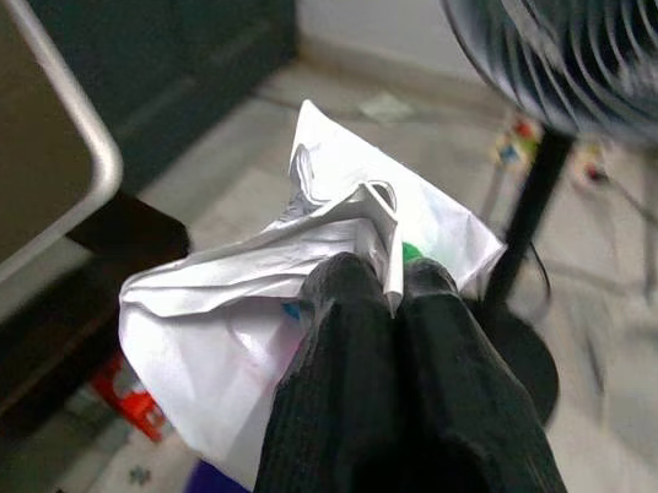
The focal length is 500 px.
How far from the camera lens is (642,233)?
97.1cm

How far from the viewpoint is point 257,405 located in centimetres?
11.7

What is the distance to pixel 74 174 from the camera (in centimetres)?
30.8

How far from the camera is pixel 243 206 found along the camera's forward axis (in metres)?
1.04

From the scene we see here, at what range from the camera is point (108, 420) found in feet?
2.56

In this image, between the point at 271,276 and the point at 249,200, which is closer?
the point at 271,276

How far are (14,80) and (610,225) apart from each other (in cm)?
102.4

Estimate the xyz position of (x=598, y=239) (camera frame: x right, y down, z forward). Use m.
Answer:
(0.525, -0.012, 0.960)

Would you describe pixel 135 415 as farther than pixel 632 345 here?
No

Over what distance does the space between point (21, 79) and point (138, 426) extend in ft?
1.95

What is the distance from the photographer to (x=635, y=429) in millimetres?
736

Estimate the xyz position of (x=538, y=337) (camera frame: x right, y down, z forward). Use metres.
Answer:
(0.347, 0.153, 0.817)

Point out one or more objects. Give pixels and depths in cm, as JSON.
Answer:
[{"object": "crumpled white wrapper", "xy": [228, 356], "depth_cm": 12.1}]

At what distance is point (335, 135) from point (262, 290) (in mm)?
47

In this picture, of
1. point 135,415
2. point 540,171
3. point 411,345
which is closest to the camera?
point 411,345

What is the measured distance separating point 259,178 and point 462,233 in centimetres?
99.7

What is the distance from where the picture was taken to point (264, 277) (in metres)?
0.12

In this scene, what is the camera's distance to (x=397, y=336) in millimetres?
74
